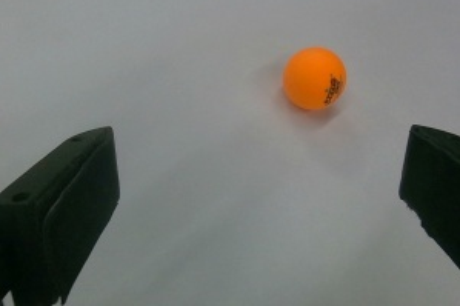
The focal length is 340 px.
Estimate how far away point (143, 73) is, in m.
0.224
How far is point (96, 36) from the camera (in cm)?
23.7
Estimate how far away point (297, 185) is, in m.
0.194
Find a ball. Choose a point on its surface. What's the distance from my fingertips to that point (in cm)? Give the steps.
Where the fingertips would meet: pixel (254, 143), depth: about 11.4 cm
Ball: pixel (314, 79), depth: about 19.9 cm
Ahead = object depth - fingertip depth = 19.9 - 11.4 = 8.5 cm
Right of the fingertips: about 4.3 cm
Down from the fingertips: about -3.3 cm
Distance = sqrt(ahead^2 + right^2 + down^2) = sqrt(8.5^2 + 4.3^2 + (-3.3)^2) = 10.1 cm
